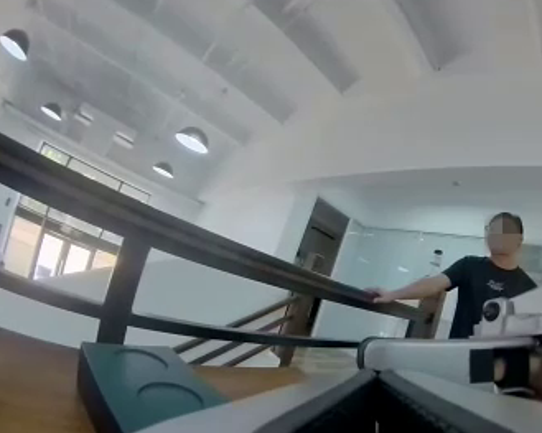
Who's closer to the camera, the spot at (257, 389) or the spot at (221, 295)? spot at (257, 389)
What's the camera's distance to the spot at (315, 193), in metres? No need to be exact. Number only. 3.9
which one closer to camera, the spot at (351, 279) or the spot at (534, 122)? spot at (534, 122)
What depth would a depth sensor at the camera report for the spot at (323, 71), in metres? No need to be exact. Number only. 3.2
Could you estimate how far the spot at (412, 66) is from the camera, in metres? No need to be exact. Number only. 2.5
